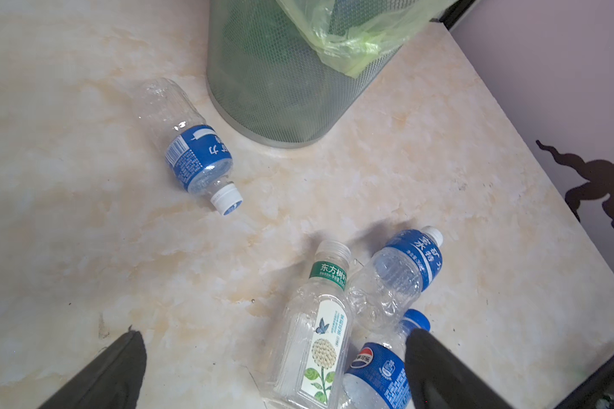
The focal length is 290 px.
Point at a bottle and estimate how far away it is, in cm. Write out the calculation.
Position in the image: (183, 138)
Edge pixels: (166, 161), (212, 128)
Size in pixels = √((212 − 166)² + (161 − 128)²) = 57 px
True size ≈ 5.9 cm
Distance = focal length × true size ÷ size in pixels = 290 × 5.9 ÷ 57 = 30.0 cm
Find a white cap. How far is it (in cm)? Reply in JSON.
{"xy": [226, 198], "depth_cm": 30.4}
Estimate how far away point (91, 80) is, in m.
0.363
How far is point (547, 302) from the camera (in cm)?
44.2
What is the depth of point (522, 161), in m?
0.585
